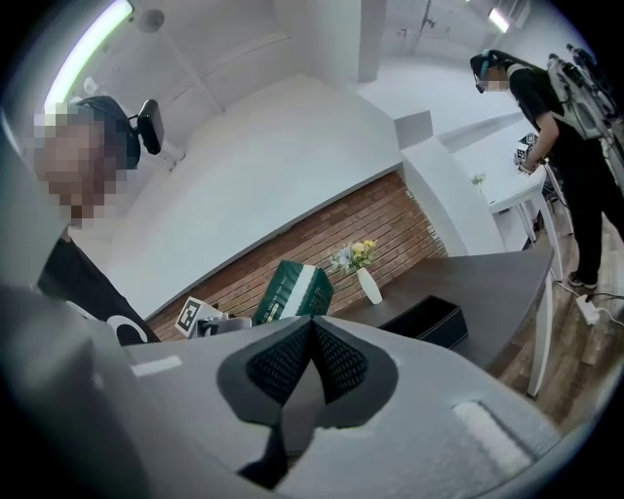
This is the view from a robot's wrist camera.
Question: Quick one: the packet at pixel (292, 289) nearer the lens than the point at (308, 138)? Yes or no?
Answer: Yes

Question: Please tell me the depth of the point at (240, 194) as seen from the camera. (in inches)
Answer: 38.1 inches

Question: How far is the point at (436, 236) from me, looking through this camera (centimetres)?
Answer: 88.9 centimetres

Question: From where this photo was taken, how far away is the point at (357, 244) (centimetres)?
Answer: 76.2 centimetres

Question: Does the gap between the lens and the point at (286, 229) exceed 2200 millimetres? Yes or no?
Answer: No

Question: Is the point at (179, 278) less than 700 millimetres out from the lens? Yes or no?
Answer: No

